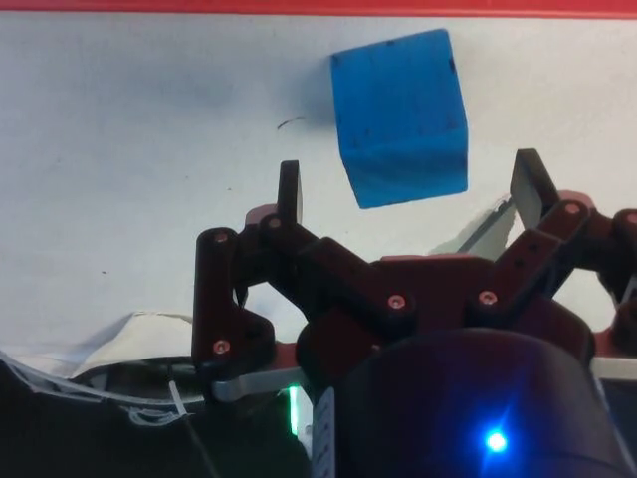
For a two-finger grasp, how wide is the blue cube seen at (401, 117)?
4.9cm
